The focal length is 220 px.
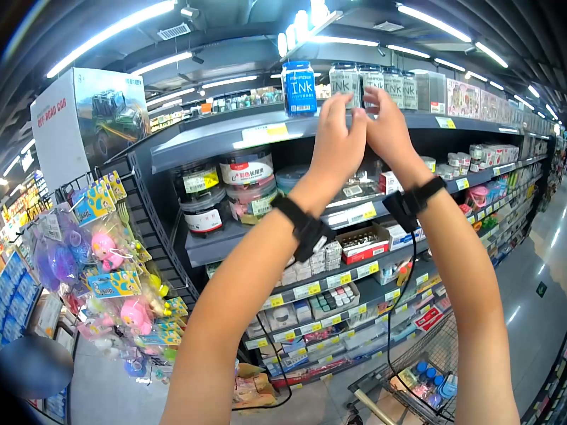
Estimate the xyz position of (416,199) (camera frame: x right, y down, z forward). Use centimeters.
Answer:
(17.4, -1.8, 24.9)

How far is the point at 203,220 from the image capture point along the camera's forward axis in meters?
0.46

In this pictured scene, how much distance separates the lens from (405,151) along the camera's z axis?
0.842 ft

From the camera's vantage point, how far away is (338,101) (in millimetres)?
292

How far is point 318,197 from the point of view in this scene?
27.0 centimetres

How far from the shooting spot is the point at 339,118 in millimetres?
274

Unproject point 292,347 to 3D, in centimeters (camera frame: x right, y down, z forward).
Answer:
(2.7, 61.2, 85.7)

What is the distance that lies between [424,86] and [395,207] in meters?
0.45

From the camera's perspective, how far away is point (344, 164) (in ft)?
0.89

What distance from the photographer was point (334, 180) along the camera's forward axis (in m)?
0.27

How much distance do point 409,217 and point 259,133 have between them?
29.7 centimetres

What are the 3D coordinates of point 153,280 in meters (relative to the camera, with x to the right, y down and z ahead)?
(-0.274, 0.139, 0.383)

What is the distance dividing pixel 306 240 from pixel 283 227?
0.05m

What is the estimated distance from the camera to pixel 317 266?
25.61 inches

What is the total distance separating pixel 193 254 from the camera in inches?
18.17
